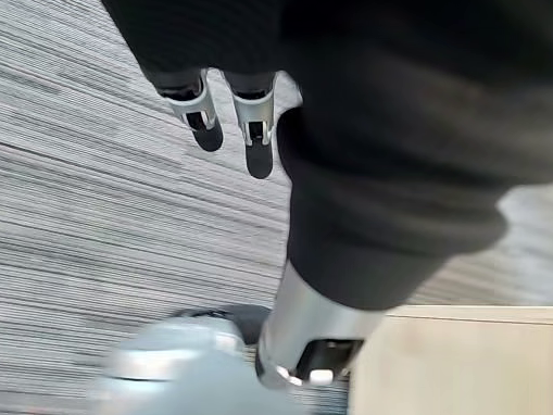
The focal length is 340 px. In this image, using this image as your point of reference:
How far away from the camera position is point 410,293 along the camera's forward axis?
72 millimetres

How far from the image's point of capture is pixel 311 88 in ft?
0.186

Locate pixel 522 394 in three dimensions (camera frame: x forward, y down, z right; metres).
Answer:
(0.276, 0.164, 0.215)

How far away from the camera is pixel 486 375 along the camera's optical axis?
30.7 centimetres

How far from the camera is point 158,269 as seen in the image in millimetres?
500

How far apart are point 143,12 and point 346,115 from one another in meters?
0.044

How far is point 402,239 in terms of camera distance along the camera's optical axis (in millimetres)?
60

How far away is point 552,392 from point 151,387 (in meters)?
0.311

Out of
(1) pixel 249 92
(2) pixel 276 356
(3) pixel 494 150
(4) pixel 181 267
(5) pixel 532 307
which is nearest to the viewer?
(3) pixel 494 150

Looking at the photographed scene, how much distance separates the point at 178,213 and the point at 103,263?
12.3 cm

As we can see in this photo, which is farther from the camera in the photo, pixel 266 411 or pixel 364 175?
pixel 266 411

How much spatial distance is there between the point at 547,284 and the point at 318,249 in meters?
1.064

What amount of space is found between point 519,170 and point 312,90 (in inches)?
1.42

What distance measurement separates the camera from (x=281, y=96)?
61.0cm

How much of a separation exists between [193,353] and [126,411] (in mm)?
108

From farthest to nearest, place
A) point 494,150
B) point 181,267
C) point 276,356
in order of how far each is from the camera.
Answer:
point 181,267 > point 276,356 > point 494,150

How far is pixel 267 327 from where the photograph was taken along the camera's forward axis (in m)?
0.090

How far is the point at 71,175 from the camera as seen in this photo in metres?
0.491

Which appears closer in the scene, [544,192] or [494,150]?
[494,150]

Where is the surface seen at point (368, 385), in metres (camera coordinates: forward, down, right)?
(0.432, 0.237, 0.123)

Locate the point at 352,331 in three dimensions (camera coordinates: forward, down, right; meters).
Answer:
(0.076, 0.029, 0.018)

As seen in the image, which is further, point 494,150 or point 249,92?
point 249,92

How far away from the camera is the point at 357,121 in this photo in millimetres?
53
